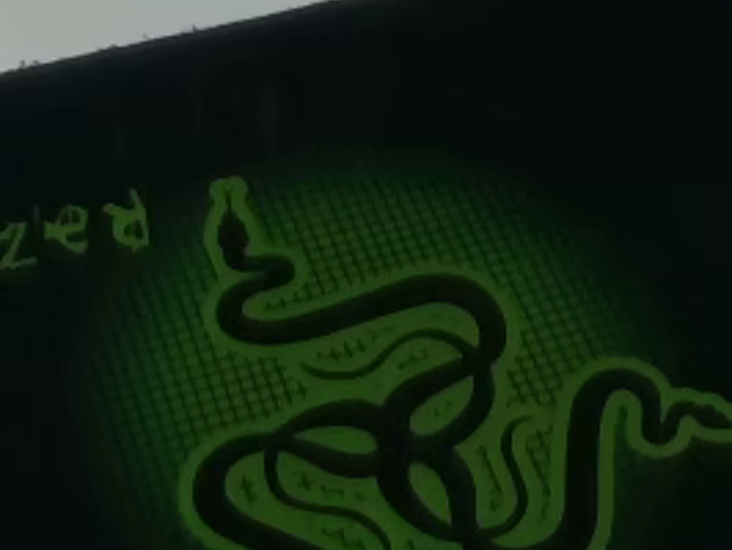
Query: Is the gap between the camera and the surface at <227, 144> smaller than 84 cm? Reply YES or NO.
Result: YES
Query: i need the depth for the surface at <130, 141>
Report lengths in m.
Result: 0.454 m
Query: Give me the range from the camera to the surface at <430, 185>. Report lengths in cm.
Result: 45.2 cm
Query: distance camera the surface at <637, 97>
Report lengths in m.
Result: 0.474 m
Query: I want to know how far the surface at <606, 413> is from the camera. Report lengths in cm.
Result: 41.3 cm
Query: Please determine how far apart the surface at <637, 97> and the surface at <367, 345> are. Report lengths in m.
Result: 0.112 m
